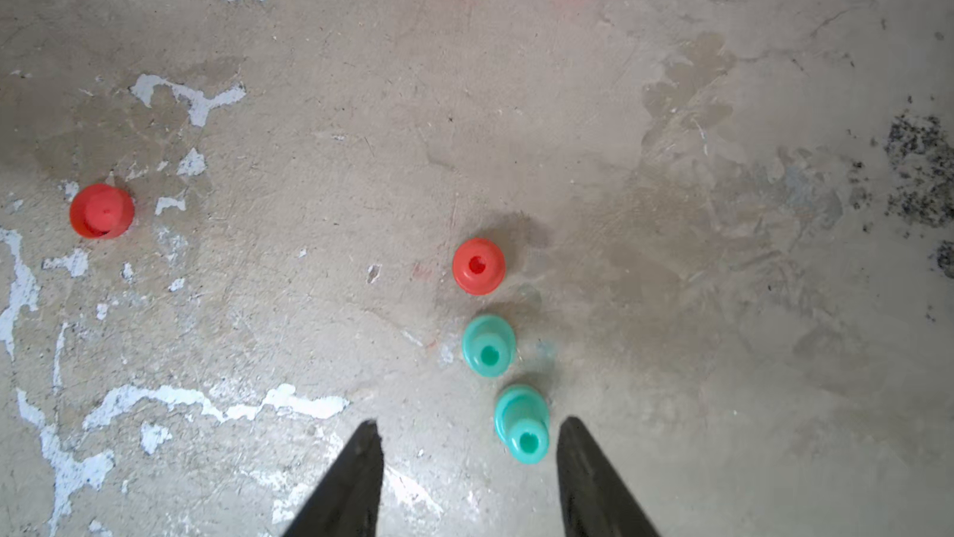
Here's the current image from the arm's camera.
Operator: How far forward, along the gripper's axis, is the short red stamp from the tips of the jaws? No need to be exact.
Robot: 9 cm.
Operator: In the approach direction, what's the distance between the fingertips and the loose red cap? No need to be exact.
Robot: 12 cm.
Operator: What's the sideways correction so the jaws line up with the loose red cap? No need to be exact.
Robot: 19 cm left.
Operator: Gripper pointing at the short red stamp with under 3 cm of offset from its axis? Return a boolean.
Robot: True
